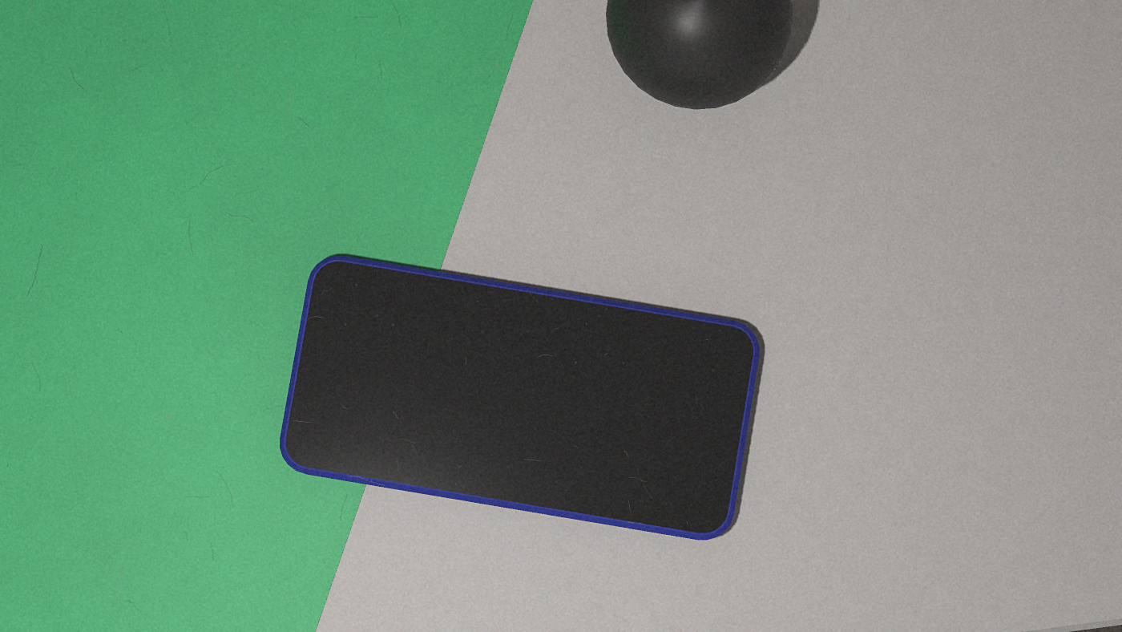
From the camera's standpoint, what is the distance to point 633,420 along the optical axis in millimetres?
817

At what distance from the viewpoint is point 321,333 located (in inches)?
32.29

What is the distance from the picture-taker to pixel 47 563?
2.696 ft

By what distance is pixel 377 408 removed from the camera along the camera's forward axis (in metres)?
0.818

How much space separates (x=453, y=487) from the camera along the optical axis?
2.675 feet

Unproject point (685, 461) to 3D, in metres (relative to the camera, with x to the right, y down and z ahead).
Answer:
(0.038, 0.045, 0.816)

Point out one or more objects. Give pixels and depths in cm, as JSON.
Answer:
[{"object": "phone", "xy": [520, 398], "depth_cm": 81.8}]

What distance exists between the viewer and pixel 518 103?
836 mm

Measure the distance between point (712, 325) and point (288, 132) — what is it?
0.478 ft

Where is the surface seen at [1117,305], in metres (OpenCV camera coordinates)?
(0.173, -0.003, 0.829)

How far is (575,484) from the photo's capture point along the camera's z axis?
2.674ft

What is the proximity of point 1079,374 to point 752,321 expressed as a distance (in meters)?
0.102

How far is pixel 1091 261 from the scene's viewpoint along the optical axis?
2.726 ft

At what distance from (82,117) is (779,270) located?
22.4 centimetres

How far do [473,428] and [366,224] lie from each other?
0.240ft
